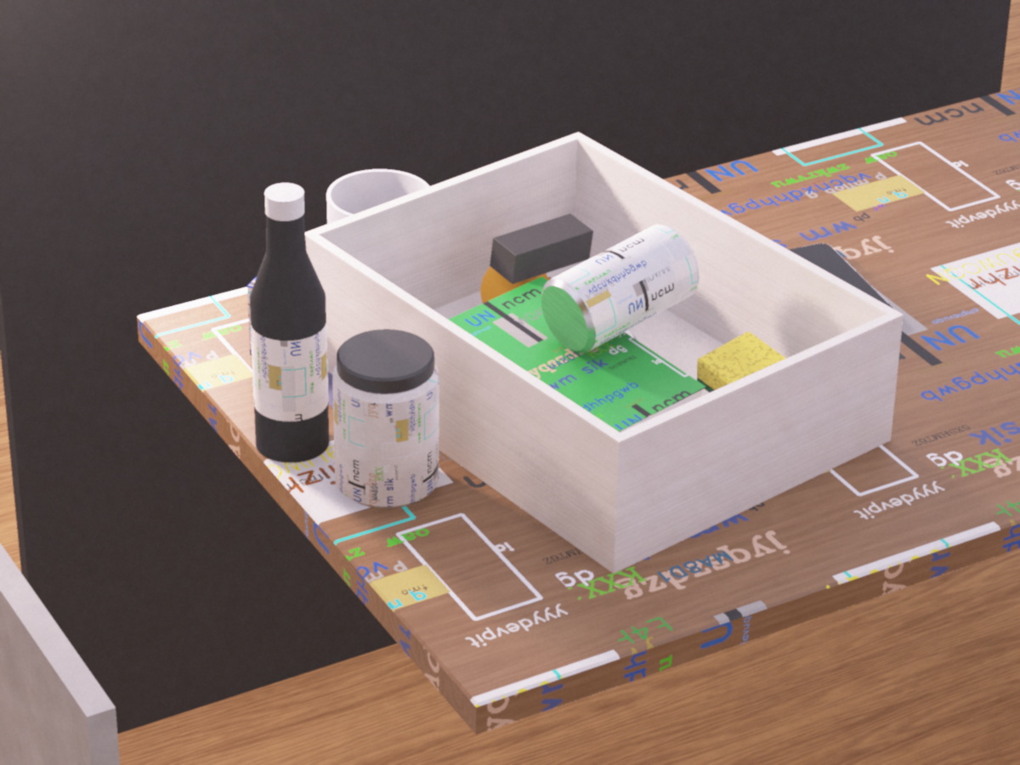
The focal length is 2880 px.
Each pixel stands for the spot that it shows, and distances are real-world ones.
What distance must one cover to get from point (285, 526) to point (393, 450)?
95.3 centimetres

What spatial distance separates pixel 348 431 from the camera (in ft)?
7.319

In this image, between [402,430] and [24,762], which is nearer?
[24,762]

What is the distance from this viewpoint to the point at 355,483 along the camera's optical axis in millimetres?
2252

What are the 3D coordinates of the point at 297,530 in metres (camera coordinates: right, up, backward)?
(-0.235, -0.164, -3.173)

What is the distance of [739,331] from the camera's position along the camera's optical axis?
8.034 feet

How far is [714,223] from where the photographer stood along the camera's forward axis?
2.428 meters

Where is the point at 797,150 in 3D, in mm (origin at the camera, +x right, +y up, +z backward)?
(279, 226, -2789)

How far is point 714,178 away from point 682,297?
1.278 ft

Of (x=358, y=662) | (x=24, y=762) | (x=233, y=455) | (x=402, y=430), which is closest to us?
(x=24, y=762)

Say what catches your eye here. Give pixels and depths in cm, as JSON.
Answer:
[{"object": "bottle", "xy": [289, 337], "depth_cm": 225.3}, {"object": "block", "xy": [541, 248], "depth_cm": 243.3}]

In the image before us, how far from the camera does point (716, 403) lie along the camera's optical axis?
2184 millimetres

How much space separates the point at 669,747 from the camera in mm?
3178

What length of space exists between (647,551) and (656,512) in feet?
0.109

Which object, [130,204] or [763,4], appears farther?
[763,4]

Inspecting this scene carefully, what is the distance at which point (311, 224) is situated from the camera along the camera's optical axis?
298.4 centimetres

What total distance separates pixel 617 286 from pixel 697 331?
0.188m

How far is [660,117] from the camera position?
314.9cm
